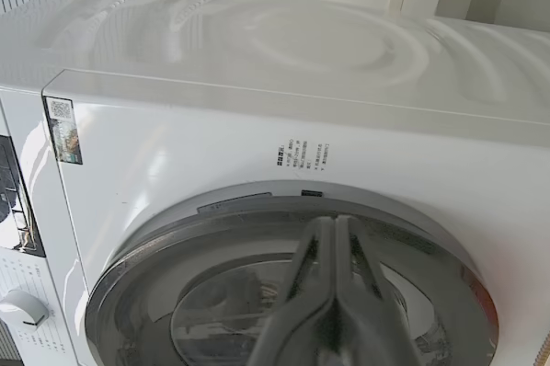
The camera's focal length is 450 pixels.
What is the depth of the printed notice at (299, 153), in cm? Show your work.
Real size ≈ 4.8 cm
Endpoints: (278, 151), (329, 158)
Size in the image = √((329 − 278)² + (158 − 151)²) = 51 px
Distance = focal length × real size ÷ size in the image = 450 × 4.8 ÷ 51 = 42.4 cm
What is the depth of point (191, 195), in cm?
45.0
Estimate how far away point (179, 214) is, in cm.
42.8
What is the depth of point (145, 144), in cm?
41.8
